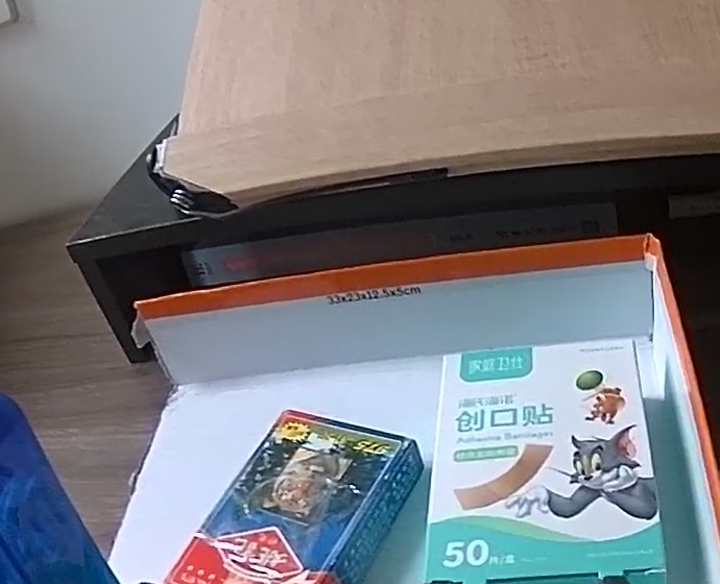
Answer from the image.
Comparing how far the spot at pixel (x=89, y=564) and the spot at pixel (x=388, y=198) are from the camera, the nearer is the spot at pixel (x=89, y=564).
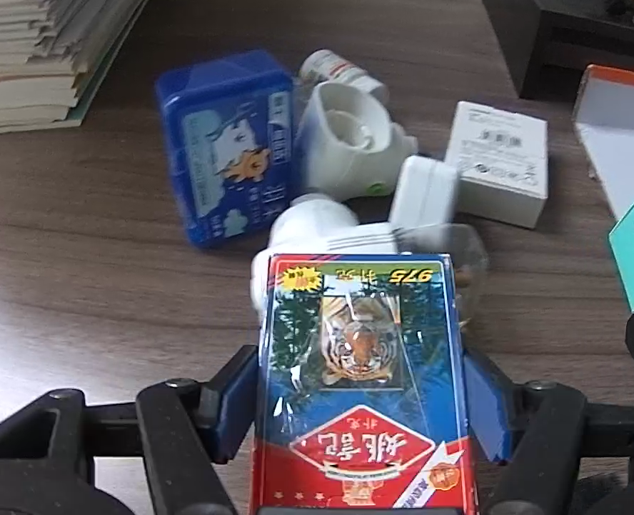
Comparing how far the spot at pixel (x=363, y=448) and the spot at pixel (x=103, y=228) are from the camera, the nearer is the spot at pixel (x=363, y=448).
